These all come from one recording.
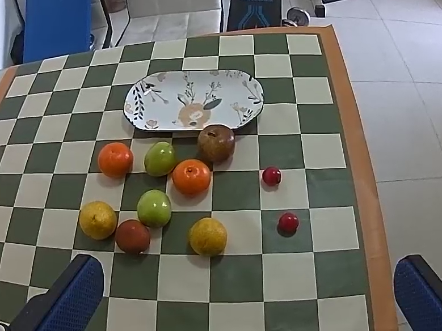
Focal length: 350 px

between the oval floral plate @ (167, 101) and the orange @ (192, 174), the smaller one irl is the orange.
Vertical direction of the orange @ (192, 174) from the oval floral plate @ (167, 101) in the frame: down
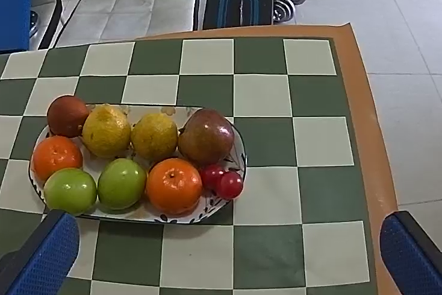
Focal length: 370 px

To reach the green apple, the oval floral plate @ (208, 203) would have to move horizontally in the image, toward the left.
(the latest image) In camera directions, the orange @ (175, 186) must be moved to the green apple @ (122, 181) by 6.1 centimeters left, 0.4 centimeters up and 0.2 centimeters forward.
